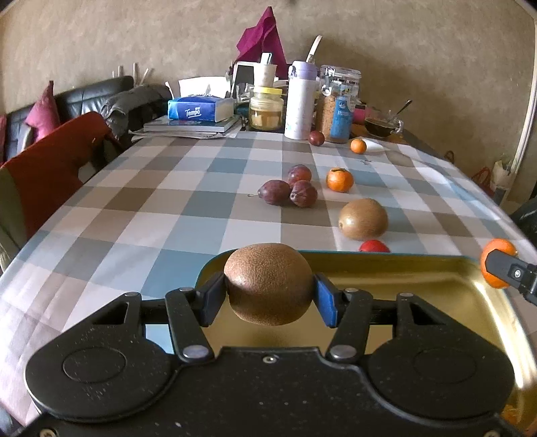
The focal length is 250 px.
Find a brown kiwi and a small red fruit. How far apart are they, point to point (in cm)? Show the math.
Brown kiwi: pixel (269, 278), depth ≈ 12.3 cm
Small red fruit: pixel (372, 244), depth ≈ 24.3 cm
Offset in the image plane ≈ 10.5 cm
Depth offset = 24.3 - 12.3 = 12.0 cm
Total distance = √(offset in the image plane² + depth offset²) = √(10.5² + 12.0²) = 15.9 cm
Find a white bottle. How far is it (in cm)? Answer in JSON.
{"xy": [302, 73], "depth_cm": 49.4}
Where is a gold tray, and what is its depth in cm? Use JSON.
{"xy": [450, 282], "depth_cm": 22.4}
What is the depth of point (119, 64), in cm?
139.3
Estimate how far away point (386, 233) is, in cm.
30.4
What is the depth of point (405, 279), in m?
0.228
